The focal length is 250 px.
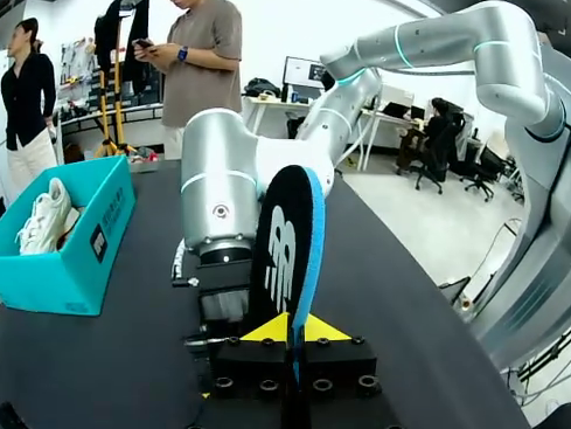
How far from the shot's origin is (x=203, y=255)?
0.260 meters

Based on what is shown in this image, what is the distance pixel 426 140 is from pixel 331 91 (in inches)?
113.02

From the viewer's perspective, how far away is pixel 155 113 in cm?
249.4

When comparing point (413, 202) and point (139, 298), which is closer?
point (139, 298)

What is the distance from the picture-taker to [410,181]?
9.858 feet

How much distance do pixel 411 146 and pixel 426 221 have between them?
1.244 m

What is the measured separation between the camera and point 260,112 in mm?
2537

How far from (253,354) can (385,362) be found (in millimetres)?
336

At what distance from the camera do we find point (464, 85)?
311.8 centimetres

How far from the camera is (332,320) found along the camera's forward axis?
0.374m

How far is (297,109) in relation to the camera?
2.369m

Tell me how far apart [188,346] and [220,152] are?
22.9cm

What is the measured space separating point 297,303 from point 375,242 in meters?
0.502

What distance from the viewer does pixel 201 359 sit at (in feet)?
0.760

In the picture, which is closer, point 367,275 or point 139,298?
point 139,298

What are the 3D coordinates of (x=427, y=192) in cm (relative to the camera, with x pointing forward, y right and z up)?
(282.0, 184.3, 29.8)

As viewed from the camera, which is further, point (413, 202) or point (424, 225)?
point (413, 202)

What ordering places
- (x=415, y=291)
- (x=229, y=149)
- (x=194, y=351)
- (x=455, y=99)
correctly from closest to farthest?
(x=194, y=351) → (x=229, y=149) → (x=415, y=291) → (x=455, y=99)

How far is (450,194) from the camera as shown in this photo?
287.9 centimetres

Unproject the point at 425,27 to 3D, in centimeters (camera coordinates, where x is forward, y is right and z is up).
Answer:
(28.1, 23.5, 32.5)

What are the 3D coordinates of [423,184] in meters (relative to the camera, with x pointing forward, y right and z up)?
(3.012, 1.892, 0.429)

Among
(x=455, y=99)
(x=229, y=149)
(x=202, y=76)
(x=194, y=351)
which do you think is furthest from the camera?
(x=455, y=99)

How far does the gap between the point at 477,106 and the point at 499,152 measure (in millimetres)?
1157
